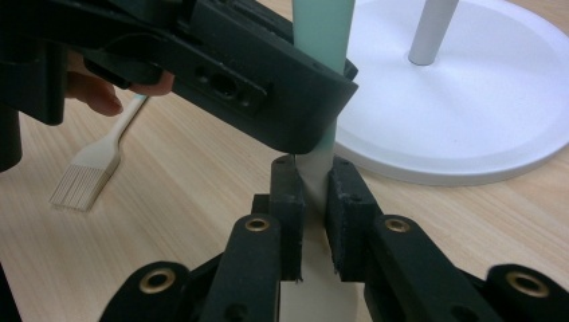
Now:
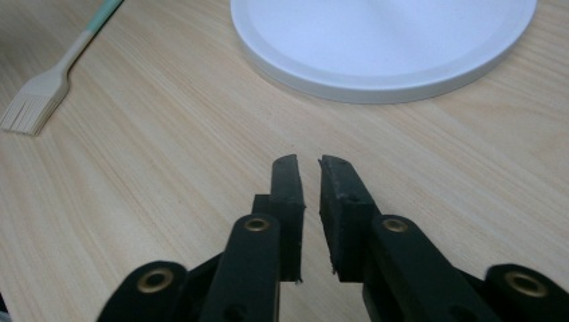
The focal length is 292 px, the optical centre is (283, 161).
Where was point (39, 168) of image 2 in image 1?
[92, 248]
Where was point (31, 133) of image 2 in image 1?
[84, 209]
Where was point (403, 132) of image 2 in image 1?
[481, 217]
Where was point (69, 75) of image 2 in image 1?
[120, 145]
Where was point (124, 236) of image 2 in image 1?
out of view
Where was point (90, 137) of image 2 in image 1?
[146, 214]
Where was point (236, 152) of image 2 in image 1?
hidden
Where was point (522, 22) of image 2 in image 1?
out of view
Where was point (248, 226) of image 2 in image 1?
on the gripper
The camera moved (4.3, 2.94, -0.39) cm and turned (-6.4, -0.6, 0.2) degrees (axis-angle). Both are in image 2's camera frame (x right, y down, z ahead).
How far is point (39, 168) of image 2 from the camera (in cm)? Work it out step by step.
Same point in image 1: (92, 248)
Lens distortion: small
Corrected for the turn = (92, 248) rotated by (6.4, 0.6, -0.2) degrees = (102, 214)
Shift in x = 102 − 39 = 63 px
Pixels from centre = 102 − 283 = -181 px
Depth = (focal length × move right − pixels from centre × move ahead) ÷ shift = (292 × 4.3 − (-181) × (-0.39)) ÷ 63 = (1255.6 − 70.59) ÷ 63 = 1185.01 ÷ 63 = 18.8 cm
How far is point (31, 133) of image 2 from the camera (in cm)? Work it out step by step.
Same point in image 1: (84, 209)
Lens distortion: small
Corrected for the turn = (84, 209) rotated by (6.4, 0.6, -0.2) degrees = (91, 176)
Shift in x = 91 − 31 = 60 px
Pixels from centre = 91 − 283 = -192 px
Depth = (focal length × move right − pixels from centre × move ahead) ÷ shift = (292 × 4.3 − (-192) × (-0.39)) ÷ 60 = (1255.6 − 74.88) ÷ 60 = 1180.72 ÷ 60 = 19.7 cm
